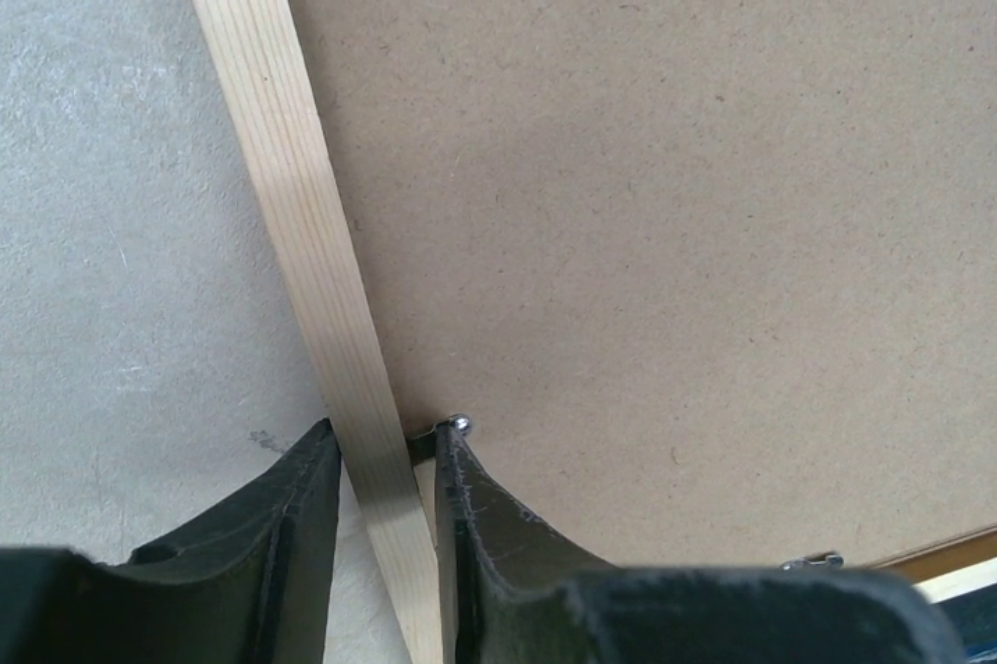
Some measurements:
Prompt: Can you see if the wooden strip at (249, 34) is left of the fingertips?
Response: Yes

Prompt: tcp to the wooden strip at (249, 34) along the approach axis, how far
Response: 0.027 metres

